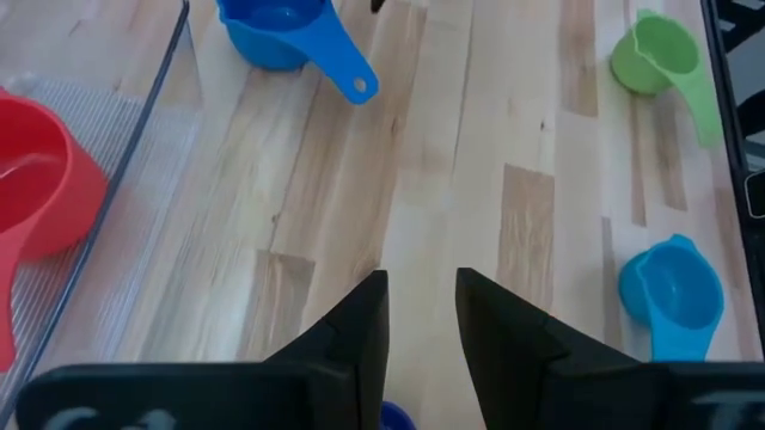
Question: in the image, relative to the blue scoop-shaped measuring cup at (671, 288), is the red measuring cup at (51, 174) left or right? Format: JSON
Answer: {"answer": "left"}

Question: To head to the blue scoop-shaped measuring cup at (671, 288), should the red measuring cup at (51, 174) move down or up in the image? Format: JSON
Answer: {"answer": "down"}

